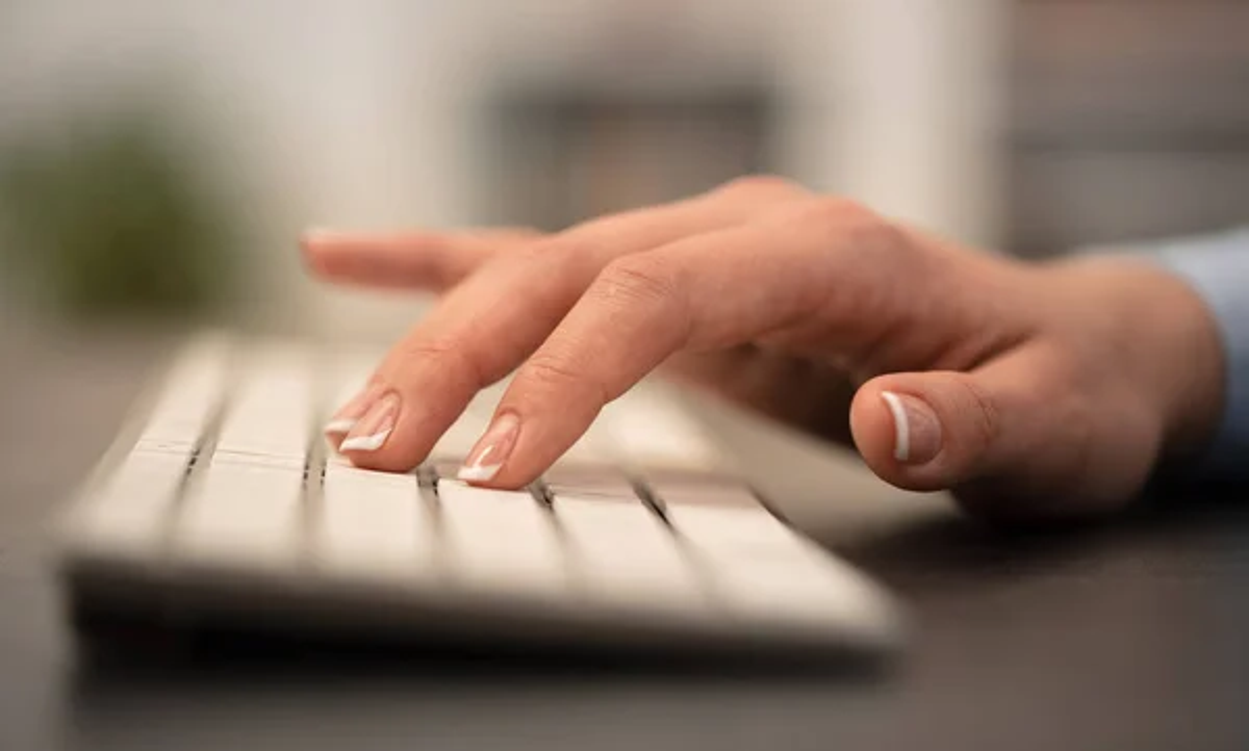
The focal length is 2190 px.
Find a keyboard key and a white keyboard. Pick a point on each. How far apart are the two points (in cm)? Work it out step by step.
Keyboard key: pixel (769, 568), depth ≈ 31.7 cm
White keyboard: pixel (444, 537), depth ≈ 31.6 cm
Offset across the image ≈ 4.7 cm
Depth offset = 31.7 − 31.6 = 0.1 cm
Total distance = √(offset across the image² + depth offset²) = √(4.7² + 0.1²) = 4.7 cm
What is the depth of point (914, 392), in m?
0.39
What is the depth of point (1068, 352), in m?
0.44
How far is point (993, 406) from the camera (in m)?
0.41
